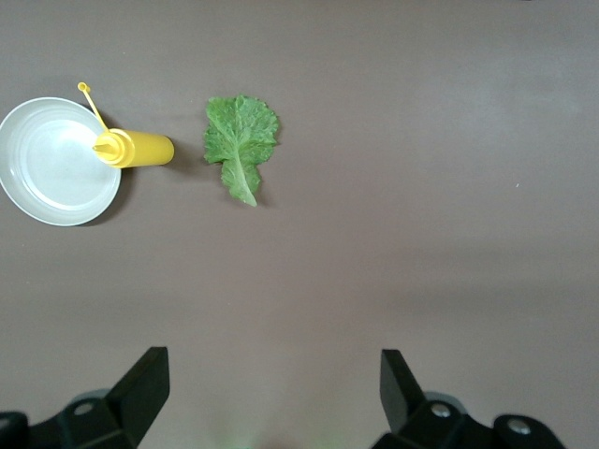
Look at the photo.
camera depth of the lettuce at 241,140: 55 cm.
spatial distance pixel 163,300 to the lettuce at 241,140: 31 cm.
Euclidean distance pixel 242,76 to pixel 264,396: 55 cm.
pixel 264,396 depth: 65 cm.
pixel 507,262 depth estimate: 60 cm.
pixel 496,72 → pixel 507,262 length: 30 cm.
pixel 112,272 ↔ pixel 505,172 distance: 67 cm.
